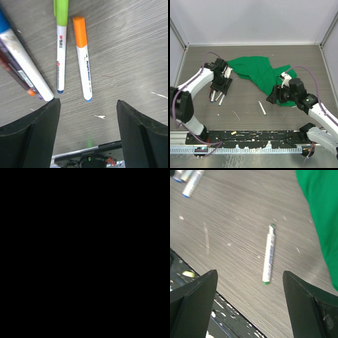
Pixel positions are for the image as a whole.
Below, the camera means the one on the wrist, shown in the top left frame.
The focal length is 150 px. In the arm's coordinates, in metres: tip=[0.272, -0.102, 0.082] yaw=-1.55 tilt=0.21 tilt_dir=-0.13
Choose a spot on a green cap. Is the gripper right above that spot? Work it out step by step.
Green cap: pixel (61, 10)
Where the gripper would land: (86, 71)
Gap right in the image ≈ -0.022 m
Gap up in the image ≈ 0.073 m
Image right, in the arm's axes = (cos(yaw), sin(yaw)) = (cos(-1.55), sin(-1.55)) = (0.021, -1.000)
Image up, in the arm's axes = (-sin(yaw), cos(yaw)) = (1.000, 0.021)
Move = gap right × image right + gap up × image up = -0.022 × (0.021, -1.000) + 0.073 × (1.000, 0.021) = (0.073, 0.024) m
Target = tip + move = (0.272, -0.102) + (0.073, 0.024) = (0.345, -0.078) m
Distance to move = √(0.073² + 0.024²) = 0.077 m
Lined up (within 0.02 m)? 0.077 ≥ 0.02, so no
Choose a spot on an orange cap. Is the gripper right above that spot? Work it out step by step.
Orange cap: pixel (80, 32)
Where the gripper would land: (86, 71)
Gap right in the image ≈ -0.006 m
Gap up in the image ≈ 0.052 m
Image right, in the arm's axes = (cos(yaw), sin(yaw)) = (cos(-1.55), sin(-1.55)) = (0.021, -1.000)
Image up, in the arm's axes = (-sin(yaw), cos(yaw)) = (1.000, 0.021)
Move = gap right × image right + gap up × image up = -0.006 × (0.021, -1.000) + 0.052 × (1.000, 0.021) = (0.052, 0.007) m
Target = tip + move = (0.272, -0.102) + (0.052, 0.007) = (0.324, -0.095) m
Distance to move = √(0.052² + 0.007²) = 0.052 m
Lined up (within 0.02 m)? 0.052 ≥ 0.02, so no
